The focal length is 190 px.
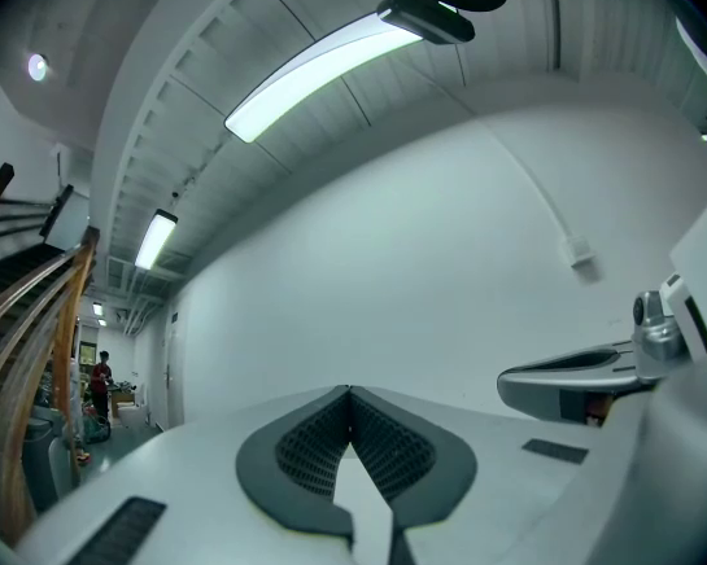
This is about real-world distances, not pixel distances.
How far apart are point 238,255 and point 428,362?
1684 mm

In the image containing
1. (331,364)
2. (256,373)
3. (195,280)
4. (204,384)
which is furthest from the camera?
(195,280)

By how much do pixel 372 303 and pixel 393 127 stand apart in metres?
1.199

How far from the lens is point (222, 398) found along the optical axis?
3.851 feet

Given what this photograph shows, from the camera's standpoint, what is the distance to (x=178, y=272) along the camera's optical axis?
235.3 cm

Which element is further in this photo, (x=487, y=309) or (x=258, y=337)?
(x=258, y=337)

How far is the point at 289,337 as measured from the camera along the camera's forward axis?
0.997 meters

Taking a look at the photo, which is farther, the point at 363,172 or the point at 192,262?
the point at 192,262

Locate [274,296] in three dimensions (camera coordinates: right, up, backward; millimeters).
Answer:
(-490, -83, -1159)

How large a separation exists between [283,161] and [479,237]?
1545 mm

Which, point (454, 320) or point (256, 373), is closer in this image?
point (454, 320)

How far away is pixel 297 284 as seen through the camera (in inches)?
42.66

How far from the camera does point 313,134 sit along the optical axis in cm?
126.1

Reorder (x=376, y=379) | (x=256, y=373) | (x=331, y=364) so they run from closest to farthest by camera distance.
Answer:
(x=376, y=379) < (x=331, y=364) < (x=256, y=373)

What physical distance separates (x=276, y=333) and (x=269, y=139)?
1.400m

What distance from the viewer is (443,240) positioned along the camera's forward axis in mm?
758

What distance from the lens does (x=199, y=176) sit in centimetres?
132.7

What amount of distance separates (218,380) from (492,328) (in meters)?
1.782

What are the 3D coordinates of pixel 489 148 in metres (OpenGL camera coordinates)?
(0.680, 0.677, -0.764)

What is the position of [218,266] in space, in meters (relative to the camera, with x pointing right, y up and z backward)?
(-1.377, 0.177, -1.766)

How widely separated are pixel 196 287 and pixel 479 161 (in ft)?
9.375

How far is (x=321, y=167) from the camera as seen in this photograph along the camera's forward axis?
1357 millimetres

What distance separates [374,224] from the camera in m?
0.951
